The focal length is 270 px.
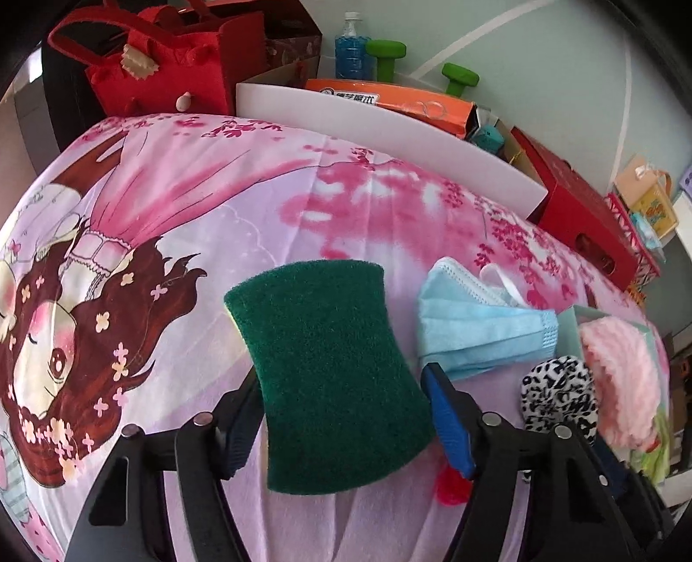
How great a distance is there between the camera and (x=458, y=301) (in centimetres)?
13.1

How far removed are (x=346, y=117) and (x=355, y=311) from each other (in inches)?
9.39

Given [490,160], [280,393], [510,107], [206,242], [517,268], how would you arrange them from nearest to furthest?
[280,393] < [206,242] < [517,268] < [490,160] < [510,107]

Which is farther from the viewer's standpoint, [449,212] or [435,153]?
[435,153]

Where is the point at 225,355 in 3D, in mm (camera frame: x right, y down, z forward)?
(-58, 35, 115)

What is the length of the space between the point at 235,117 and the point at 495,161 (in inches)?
11.86

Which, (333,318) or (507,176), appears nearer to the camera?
(333,318)

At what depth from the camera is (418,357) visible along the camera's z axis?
13.8cm

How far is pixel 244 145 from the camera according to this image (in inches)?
8.40

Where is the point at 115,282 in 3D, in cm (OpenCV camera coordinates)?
(-14.1, -0.2, 11.9)

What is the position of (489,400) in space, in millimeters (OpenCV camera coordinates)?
(87, 70, 132)

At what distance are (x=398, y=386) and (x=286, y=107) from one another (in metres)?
0.30

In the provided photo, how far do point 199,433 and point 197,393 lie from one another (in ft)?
0.16

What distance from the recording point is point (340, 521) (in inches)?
3.28

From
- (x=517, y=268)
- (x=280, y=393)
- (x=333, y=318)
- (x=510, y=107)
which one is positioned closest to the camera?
(x=280, y=393)

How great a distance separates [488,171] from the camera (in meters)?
0.25

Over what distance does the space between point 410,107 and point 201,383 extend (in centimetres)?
31.2

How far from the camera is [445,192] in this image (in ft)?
0.78

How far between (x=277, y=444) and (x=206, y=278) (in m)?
0.10

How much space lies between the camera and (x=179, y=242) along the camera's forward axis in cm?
14.4

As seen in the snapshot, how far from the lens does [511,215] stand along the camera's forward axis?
9.97 inches

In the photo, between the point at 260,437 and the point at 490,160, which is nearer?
the point at 260,437

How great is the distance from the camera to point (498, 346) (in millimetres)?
121
